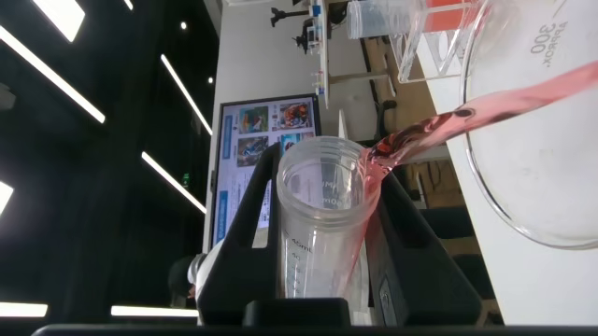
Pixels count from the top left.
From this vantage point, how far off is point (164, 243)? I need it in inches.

162.7 inches

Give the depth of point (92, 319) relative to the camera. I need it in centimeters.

315.3 centimeters

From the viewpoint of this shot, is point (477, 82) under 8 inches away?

nope

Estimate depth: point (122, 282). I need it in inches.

138.4 inches

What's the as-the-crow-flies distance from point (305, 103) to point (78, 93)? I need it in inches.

97.6 inches

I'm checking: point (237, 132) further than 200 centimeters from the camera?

yep

